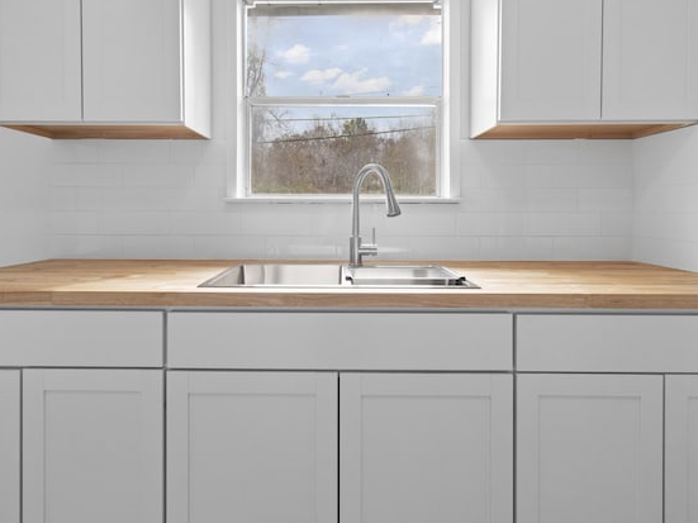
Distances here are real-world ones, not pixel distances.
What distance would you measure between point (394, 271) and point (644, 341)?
96cm

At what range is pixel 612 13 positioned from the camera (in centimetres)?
218

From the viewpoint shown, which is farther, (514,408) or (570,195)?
(570,195)

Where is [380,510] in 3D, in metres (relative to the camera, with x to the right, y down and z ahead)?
(0.09, 0.67, 1.74)

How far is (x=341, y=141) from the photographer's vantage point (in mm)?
2722

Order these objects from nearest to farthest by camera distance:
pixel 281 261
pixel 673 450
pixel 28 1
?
pixel 673 450 → pixel 28 1 → pixel 281 261

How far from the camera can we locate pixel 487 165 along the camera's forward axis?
264 cm

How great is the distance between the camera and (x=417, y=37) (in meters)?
2.71

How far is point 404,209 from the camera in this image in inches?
104

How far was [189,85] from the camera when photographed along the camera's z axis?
2.30 metres

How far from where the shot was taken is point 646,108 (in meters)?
2.20

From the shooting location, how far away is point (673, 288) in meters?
1.82

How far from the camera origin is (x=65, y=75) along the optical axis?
86.8 inches

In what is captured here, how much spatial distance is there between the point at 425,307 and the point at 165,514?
90cm

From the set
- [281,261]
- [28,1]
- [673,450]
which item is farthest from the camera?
[281,261]

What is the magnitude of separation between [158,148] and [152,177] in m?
0.12

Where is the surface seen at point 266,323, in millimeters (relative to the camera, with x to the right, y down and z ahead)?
(-220, 166, 1726)

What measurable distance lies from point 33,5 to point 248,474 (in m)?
1.71

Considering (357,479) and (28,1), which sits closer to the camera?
(357,479)

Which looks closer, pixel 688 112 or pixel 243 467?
pixel 243 467

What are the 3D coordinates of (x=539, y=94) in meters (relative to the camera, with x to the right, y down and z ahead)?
(0.64, -0.56, 2.20)

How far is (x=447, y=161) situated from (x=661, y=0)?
3.02ft

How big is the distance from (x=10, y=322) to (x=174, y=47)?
3.47 ft
